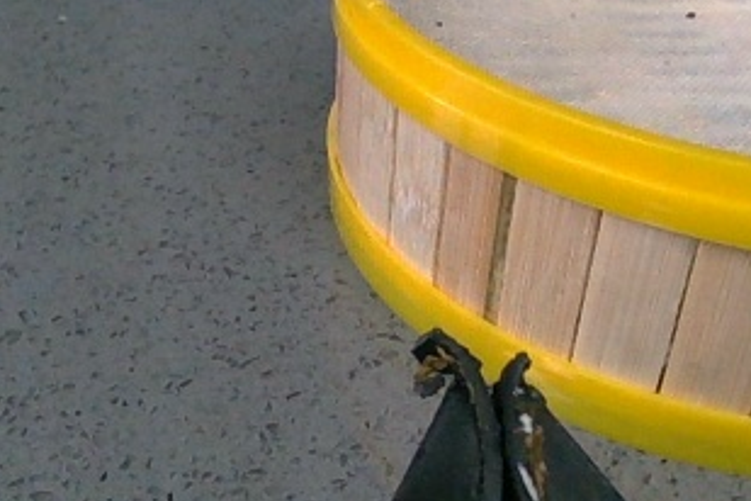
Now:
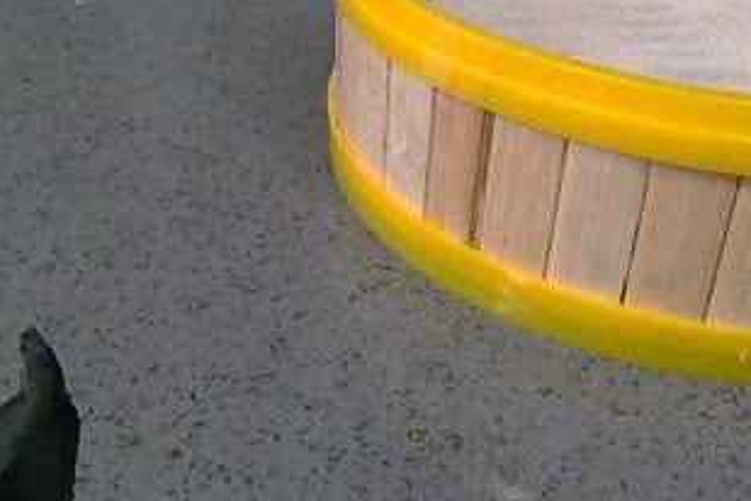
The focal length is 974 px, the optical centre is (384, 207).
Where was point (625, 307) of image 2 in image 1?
[662, 397]
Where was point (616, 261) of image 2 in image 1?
[653, 346]
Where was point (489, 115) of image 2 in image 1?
[510, 179]
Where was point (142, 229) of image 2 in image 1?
[119, 288]
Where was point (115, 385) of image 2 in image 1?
[82, 484]
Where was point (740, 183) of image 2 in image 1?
out of view
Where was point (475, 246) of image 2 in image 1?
[491, 321]
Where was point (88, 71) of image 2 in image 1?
[68, 98]
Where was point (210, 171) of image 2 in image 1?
[197, 217]
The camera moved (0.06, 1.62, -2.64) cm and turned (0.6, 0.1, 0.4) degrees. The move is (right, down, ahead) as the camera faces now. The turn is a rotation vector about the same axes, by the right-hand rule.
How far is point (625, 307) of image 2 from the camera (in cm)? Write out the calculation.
Match in image 1: (662, 397)
Lens distortion: small
Without the rotation = (662, 397) rotated by (-0.6, -0.1, -0.4) degrees = (662, 406)
Shift in y = 406 − 307 = 99 px
Pixels from centre = 406 − 207 = 199 px
Depth = (focal length × move down − pixels from centre × move ahead) ÷ shift = (974 × 1.62 − 199 × (-2.64)) ÷ 99 = (1577.88 − (-525.36)) ÷ 99 = 2103.24 ÷ 99 = 21.2 cm
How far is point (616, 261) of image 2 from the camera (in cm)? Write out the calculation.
Match in image 1: (653, 346)
Lens distortion: small
Without the rotation = (653, 346) rotated by (-0.6, -0.1, -0.4) degrees = (653, 354)
Shift in y = 354 − 261 = 93 px
Pixels from centre = 354 − 207 = 147 px
Depth = (focal length × move down − pixels from centre × move ahead) ÷ shift = (974 × 1.62 − 147 × (-2.64)) ÷ 93 = (1577.88 − (-388.08)) ÷ 93 = 1965.96 ÷ 93 = 21.1 cm
